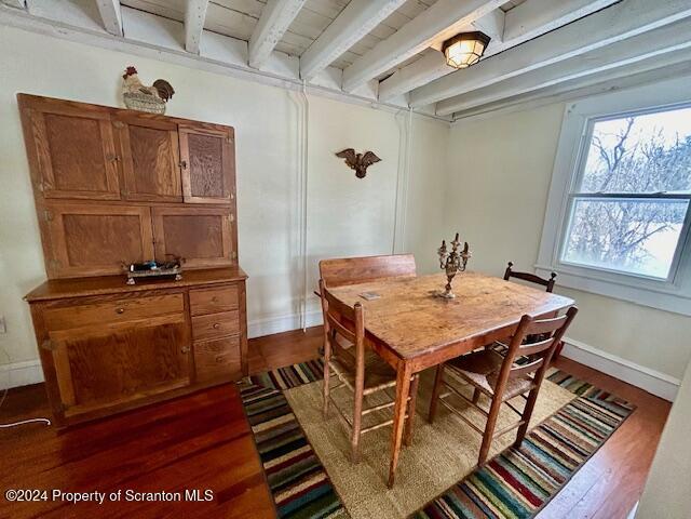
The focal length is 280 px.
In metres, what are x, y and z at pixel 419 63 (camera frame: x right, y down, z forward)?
(0.60, -1.59, 2.26)

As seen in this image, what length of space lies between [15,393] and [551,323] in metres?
3.25

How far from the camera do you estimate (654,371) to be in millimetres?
2119

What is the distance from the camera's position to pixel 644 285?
2.12 m

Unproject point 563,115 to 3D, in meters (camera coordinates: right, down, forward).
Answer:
(1.95, -1.29, 2.49)

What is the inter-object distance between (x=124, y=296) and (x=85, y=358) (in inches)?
15.8

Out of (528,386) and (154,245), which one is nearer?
(528,386)

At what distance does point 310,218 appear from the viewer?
9.20 feet

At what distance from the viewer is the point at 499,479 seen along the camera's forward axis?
1436 millimetres

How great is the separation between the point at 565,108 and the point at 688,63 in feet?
2.29

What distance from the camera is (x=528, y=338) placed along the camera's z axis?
2.10m

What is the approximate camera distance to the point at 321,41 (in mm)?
1987

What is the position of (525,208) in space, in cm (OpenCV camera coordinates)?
(183, -52, 283)

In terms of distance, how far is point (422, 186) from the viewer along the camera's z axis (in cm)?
348

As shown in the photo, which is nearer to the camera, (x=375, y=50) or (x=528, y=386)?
(x=528, y=386)

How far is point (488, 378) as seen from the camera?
1.51m

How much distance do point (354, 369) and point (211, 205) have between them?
5.17 feet

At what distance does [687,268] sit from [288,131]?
10.5ft

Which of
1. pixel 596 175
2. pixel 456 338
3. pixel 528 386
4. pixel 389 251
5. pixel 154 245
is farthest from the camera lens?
pixel 389 251

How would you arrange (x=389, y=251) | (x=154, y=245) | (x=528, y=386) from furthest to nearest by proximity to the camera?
(x=389, y=251) → (x=154, y=245) → (x=528, y=386)

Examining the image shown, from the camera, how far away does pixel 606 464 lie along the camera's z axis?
1.55m

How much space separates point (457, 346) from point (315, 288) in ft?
6.26

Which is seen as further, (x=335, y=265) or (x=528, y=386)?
(x=335, y=265)
